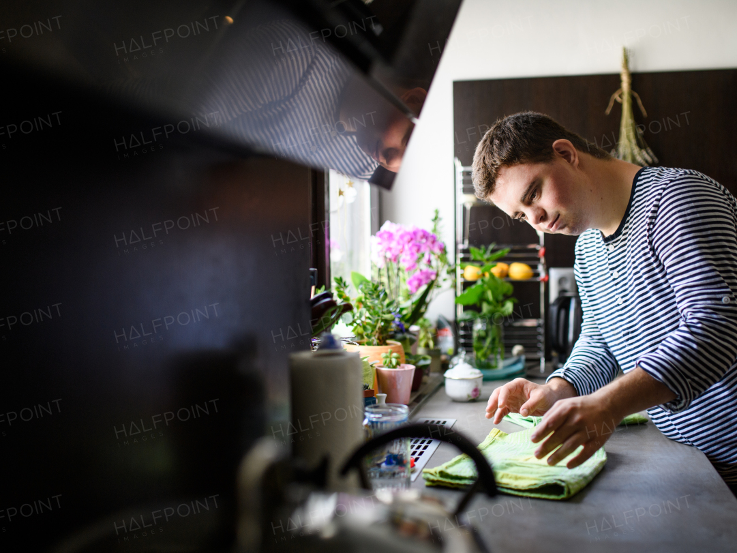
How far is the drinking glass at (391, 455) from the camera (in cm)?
88.1
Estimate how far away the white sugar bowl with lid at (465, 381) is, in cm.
163.6
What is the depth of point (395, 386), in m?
1.49
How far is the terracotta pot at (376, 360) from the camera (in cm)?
156.7
